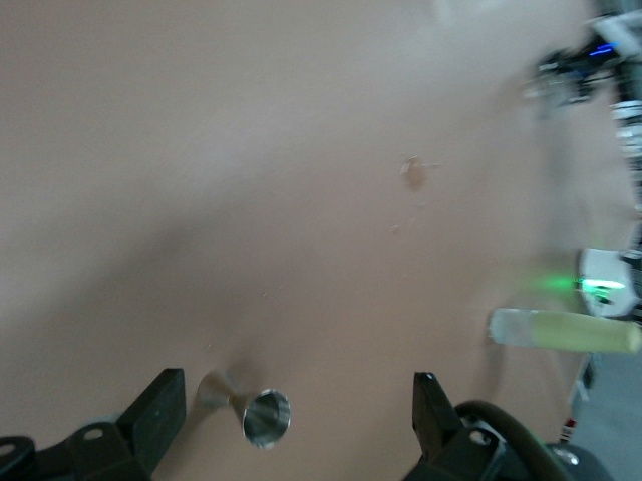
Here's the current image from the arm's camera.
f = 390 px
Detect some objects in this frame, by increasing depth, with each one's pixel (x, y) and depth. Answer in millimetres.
- silver metal jigger: [264, 416], 354 mm
- pale green bottle: [564, 331], 674 mm

